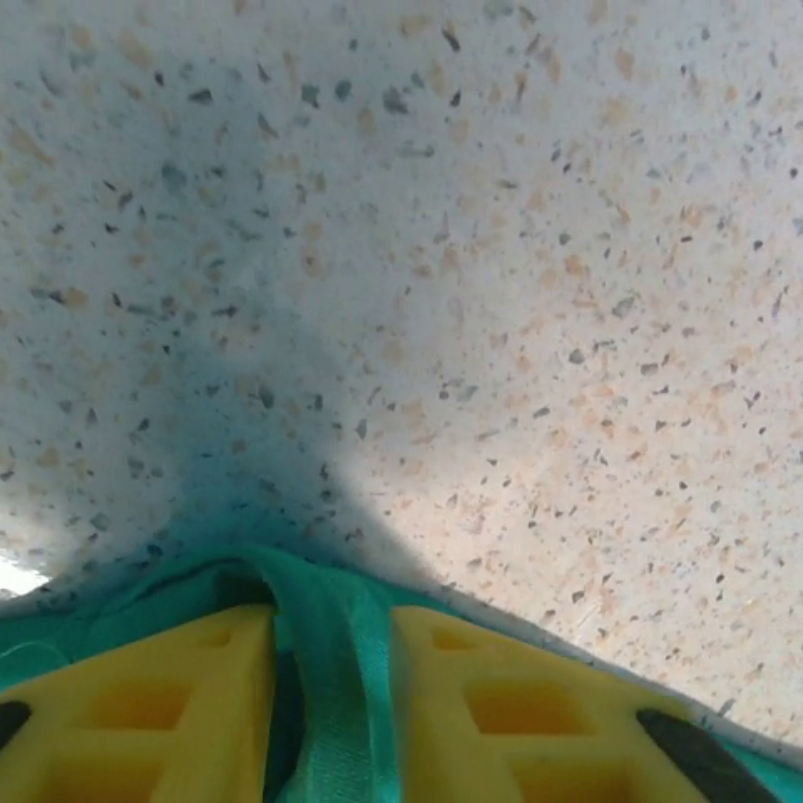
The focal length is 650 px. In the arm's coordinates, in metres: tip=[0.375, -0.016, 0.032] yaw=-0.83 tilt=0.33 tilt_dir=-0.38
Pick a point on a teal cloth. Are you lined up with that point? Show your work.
Teal cloth: at (332, 628)
Spot straight below the gripper: (331, 639)
Offset right in the picture ≈ -0.001 m
Offset up in the picture ≈ 0.004 m
Picture right, in the arm's axes = (cos(yaw), sin(yaw)) = (cos(-0.83), sin(-0.83)) = (0.675, -0.738)
Picture up, in the arm's axes = (-sin(yaw), cos(yaw)) = (0.738, 0.675)
Move = offset right · picture right + offset up · picture up = -0.001 · (0.675, -0.738) + 0.004 · (0.738, 0.675) = (0.002, 0.003) m
New position = tip + move = (0.375, -0.016) + (0.002, 0.003) = (0.377, -0.013) m
Length of the move = √(0.002² + 0.003²) = 0.004 m
Lined up (within 0.02 m)? 0.004 < 0.02, so yes
